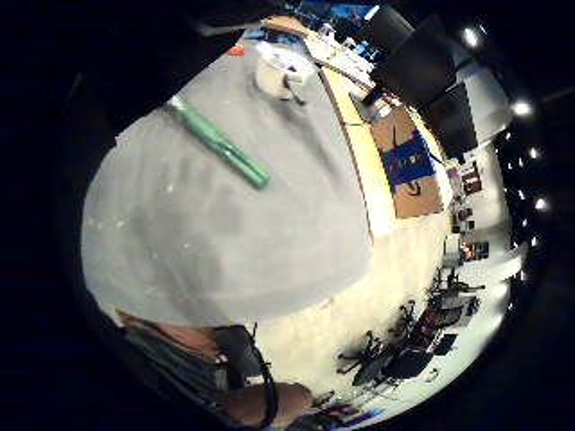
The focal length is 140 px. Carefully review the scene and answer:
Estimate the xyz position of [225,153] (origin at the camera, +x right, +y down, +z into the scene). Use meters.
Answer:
(-0.088, -0.059, 0.174)

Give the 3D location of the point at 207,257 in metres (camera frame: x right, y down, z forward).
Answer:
(-0.100, 0.074, 0.143)

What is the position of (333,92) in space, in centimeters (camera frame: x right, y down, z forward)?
(13.5, -32.8, 36.0)

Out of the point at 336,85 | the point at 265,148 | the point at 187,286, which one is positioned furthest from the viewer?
the point at 336,85

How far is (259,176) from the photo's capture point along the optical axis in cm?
18.8

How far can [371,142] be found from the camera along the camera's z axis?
14.72 inches

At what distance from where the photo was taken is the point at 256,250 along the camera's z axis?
17.0 cm

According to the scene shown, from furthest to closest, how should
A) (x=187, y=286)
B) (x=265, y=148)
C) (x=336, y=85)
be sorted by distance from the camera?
(x=336, y=85)
(x=265, y=148)
(x=187, y=286)

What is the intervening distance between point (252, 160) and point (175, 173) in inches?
4.21

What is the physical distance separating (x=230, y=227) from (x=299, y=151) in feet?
0.543

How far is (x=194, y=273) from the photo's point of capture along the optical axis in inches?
5.19

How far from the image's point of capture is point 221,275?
14.5 centimetres

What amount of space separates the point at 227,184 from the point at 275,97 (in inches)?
7.99

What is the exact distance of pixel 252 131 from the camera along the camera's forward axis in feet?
0.681

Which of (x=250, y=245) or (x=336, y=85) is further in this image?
(x=336, y=85)

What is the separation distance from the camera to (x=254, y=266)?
16.4 cm

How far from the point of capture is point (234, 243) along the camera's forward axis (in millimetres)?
162

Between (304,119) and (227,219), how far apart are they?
0.231m

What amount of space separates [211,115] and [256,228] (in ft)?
0.622

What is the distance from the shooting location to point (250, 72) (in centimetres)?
23.2

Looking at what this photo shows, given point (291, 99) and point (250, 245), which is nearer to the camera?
point (250, 245)

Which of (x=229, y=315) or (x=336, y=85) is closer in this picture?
(x=229, y=315)

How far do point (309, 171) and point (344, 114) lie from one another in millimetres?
257
